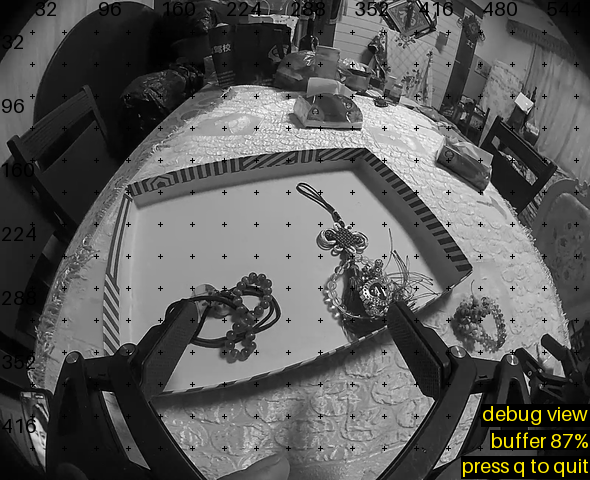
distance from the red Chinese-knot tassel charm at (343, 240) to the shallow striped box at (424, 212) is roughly 108 mm
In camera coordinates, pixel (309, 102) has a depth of 400 mm.
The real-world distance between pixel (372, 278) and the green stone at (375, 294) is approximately 20 mm.
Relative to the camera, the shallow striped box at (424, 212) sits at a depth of 232 mm.
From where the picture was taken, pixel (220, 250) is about 211 mm away.
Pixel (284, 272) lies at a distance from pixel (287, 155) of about 152 mm.
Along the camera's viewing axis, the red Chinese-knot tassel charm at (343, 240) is 224 mm out.
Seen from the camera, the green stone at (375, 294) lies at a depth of 175 mm.
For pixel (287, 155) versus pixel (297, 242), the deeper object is pixel (287, 155).
